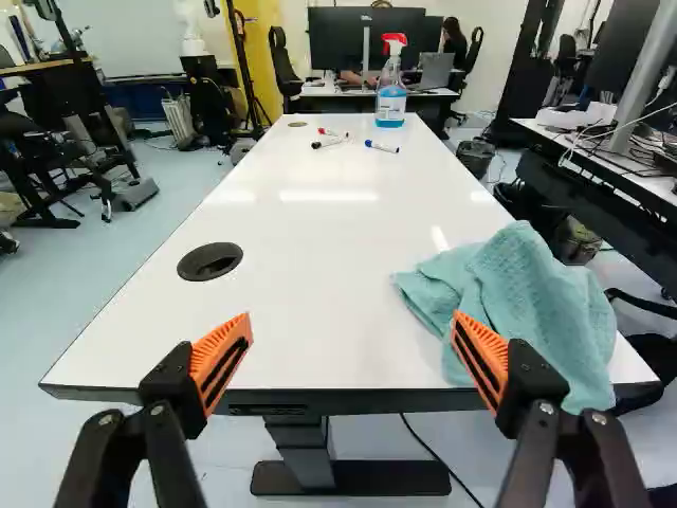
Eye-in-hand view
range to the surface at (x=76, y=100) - 175.2 centimetres
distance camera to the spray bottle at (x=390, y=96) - 88.2 centimetres
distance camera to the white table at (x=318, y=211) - 44.9 centimetres
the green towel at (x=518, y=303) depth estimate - 22.5 centimetres
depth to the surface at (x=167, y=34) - 343.4 centimetres
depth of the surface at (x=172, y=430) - 9.7 centimetres
